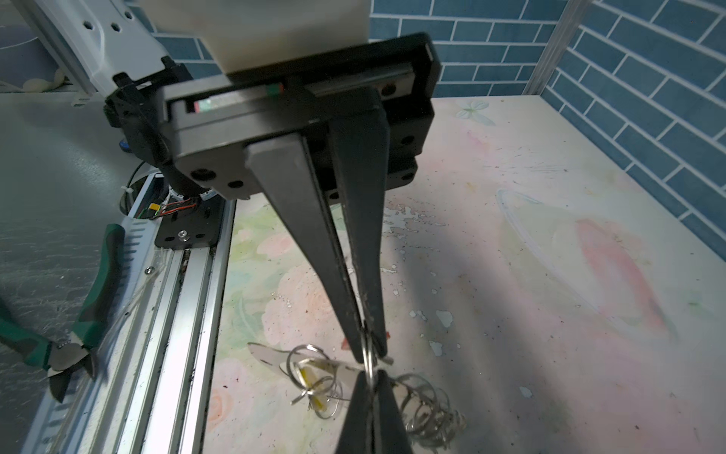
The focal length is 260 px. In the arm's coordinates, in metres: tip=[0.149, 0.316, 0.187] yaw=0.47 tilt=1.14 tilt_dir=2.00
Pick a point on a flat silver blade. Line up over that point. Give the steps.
Flat silver blade: at (270, 356)
Going straight down, the gripper lands at: (353, 426)
Gap right in the image ≈ -0.086 m
Gap up in the image ≈ 0.056 m
Image right, in the arm's axes = (cos(yaw), sin(yaw)) = (cos(0.47), sin(0.47)) = (0.892, 0.453)
Image up, in the arm's axes = (-sin(yaw), cos(yaw)) = (-0.453, 0.892)
Move = gap right · image right + gap up · image up = -0.086 · (0.892, 0.453) + 0.056 · (-0.453, 0.892) = (-0.102, 0.011) m
Goal = tip + move = (0.149, 0.316) + (-0.102, 0.011) = (0.047, 0.327) m
Length of the move = √((-0.102)² + 0.011²) = 0.103 m
Lined up already (within 0.02 m)? 0.103 ≥ 0.02, so no
